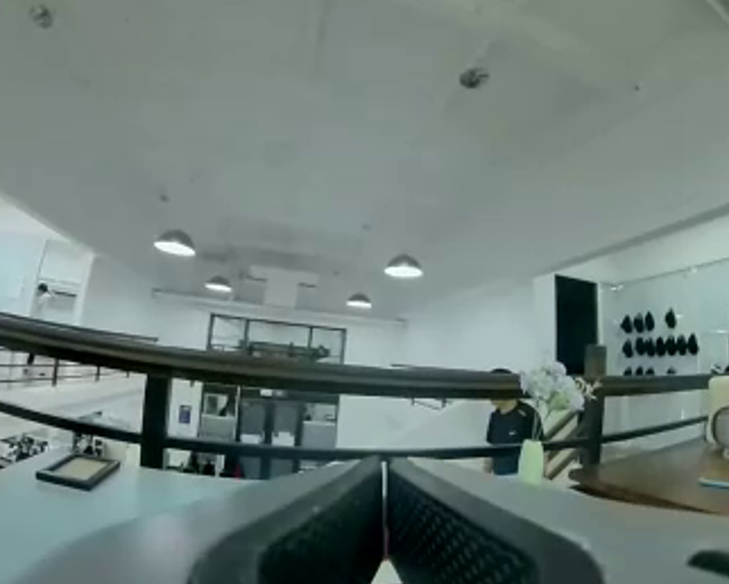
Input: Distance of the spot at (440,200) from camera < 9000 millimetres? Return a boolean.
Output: True
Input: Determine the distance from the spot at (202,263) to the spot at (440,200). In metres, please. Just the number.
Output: 4.375
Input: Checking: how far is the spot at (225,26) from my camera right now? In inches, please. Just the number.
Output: 87.4
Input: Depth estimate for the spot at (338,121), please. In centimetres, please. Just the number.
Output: 323.3
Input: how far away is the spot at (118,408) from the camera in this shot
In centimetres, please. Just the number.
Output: 498.1
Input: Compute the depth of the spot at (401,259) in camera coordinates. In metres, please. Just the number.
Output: 4.292
